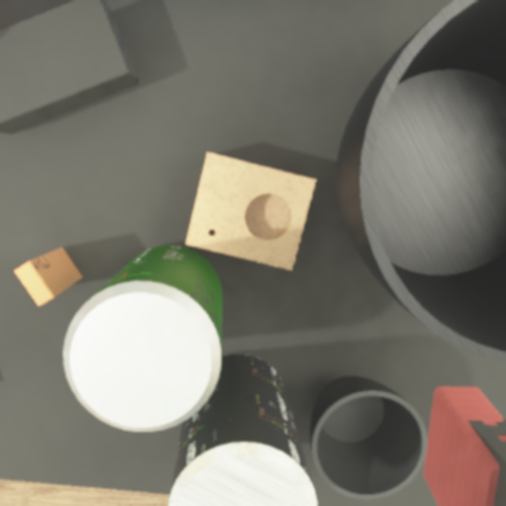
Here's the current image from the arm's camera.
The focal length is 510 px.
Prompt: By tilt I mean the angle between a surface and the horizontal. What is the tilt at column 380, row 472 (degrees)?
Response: 81

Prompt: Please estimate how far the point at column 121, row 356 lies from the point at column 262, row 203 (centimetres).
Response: 13.1

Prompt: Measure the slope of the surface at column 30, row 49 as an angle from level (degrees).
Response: 0

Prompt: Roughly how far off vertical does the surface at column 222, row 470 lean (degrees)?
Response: 90

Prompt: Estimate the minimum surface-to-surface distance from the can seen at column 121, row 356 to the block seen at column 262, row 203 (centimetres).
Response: 0.6

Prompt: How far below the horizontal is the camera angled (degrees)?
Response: 81

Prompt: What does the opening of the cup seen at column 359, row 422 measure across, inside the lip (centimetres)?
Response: 6.2

